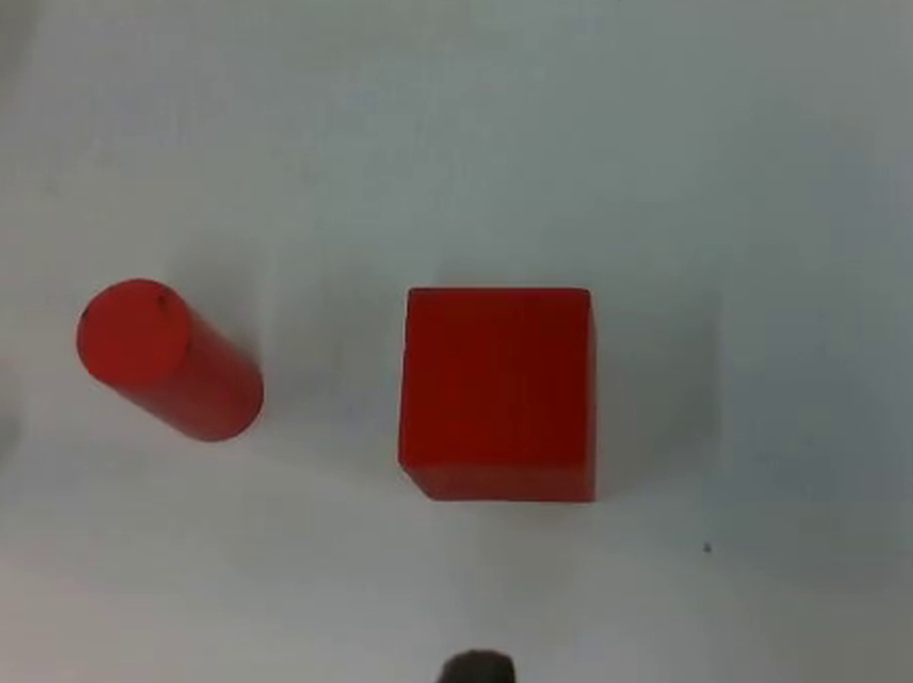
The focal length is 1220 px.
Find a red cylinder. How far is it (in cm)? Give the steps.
Pixel: (144, 343)
Edges: (141, 406), (201, 317)
Size in the image = √((201 - 141)² + (406 - 317)²) = 107 px
Physical size ≈ 2.8 cm
Distance = focal length × physical size / size in the image = 1220 × 2.8 / 107 = 31.9 cm
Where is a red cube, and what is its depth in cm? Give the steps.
Pixel: (498, 363)
Edges: (402, 394), (593, 394)
Size in the image = 593 - 402 = 191 px
Physical size ≈ 4.8 cm
Distance = focal length × physical size / size in the image = 1220 × 4.8 / 191 = 30.7 cm
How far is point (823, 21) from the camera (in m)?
0.385
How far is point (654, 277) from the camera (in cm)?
36.6
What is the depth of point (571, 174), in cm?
37.7
